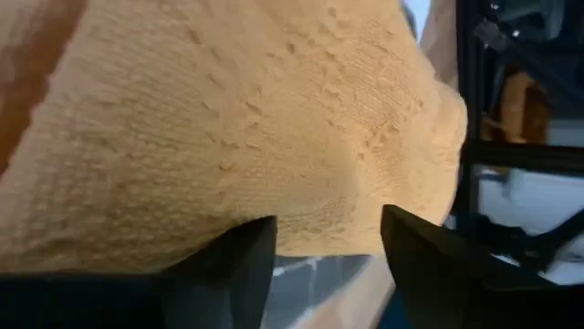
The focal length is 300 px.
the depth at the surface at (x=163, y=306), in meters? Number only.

0.036

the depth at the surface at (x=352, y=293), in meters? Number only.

0.289

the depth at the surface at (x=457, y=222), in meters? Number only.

0.619

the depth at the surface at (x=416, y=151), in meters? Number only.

0.163

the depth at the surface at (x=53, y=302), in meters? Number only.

0.036

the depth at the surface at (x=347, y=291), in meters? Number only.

0.280

